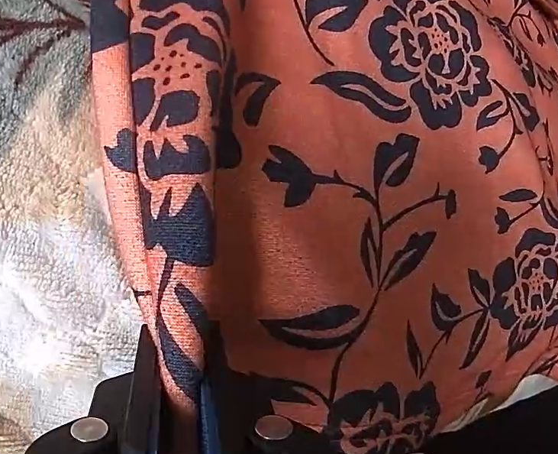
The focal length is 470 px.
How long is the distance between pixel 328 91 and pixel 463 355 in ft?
0.415

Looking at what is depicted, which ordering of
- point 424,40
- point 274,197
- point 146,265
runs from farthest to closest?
point 424,40 → point 274,197 → point 146,265

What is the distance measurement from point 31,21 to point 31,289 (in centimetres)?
7.3

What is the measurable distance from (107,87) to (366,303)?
105mm

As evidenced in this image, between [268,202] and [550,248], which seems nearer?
[268,202]

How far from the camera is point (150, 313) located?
0.339 feet

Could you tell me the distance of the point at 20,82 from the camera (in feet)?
0.348

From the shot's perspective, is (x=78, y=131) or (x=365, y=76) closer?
(x=78, y=131)

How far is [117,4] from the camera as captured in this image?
0.353 ft

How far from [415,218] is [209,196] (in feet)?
0.309

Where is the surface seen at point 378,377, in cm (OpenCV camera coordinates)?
(3.7, 5.3, 16.4)

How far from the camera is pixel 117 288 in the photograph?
4.88 inches

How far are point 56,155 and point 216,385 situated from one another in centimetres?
7.0

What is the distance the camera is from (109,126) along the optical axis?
0.348ft

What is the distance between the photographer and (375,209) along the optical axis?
0.529 feet

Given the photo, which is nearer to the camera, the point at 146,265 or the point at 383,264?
the point at 146,265

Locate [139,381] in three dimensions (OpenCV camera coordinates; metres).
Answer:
(-0.027, 0.031, 0.090)

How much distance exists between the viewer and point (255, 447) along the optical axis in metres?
0.078

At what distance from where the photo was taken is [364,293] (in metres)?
0.157

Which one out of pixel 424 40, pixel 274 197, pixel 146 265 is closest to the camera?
pixel 146 265

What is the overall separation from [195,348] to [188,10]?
0.267ft

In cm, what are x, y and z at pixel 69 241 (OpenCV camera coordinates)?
(-5.5, 0.4, 11.7)

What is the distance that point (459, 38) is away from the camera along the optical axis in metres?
0.193
